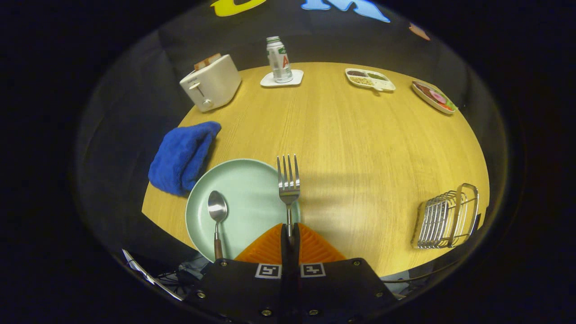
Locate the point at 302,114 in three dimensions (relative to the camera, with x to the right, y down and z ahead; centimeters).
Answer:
(2.5, -13.8, 31.5)

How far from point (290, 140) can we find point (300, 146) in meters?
0.028

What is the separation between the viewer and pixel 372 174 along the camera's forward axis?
0.728 ft

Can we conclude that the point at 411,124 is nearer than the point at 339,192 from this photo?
No

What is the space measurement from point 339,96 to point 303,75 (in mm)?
213

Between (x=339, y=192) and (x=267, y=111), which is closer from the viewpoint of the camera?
(x=339, y=192)

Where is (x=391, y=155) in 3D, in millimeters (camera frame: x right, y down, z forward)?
(188, -28, 233)

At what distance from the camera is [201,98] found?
32.1 cm

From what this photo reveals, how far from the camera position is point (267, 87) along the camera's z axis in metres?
0.411

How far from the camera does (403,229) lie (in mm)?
165

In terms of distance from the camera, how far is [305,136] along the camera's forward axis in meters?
0.283

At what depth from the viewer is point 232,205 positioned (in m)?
0.223

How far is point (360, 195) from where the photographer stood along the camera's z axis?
210 millimetres

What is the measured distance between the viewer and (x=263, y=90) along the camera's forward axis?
0.407 metres

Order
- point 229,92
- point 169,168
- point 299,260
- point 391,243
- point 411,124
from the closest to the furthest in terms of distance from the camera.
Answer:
point 299,260 → point 391,243 → point 169,168 → point 411,124 → point 229,92

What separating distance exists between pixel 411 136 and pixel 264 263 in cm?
36.8

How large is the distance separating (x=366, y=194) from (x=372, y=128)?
16.5cm

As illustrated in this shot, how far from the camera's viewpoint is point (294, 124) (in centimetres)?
30.3

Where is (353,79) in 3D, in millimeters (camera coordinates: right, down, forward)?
(200, -324, 362)

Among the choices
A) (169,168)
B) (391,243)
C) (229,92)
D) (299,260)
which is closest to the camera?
(299,260)

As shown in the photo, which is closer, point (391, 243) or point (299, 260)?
point (299, 260)

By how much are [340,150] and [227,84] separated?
0.395 m

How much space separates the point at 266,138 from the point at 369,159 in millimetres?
206
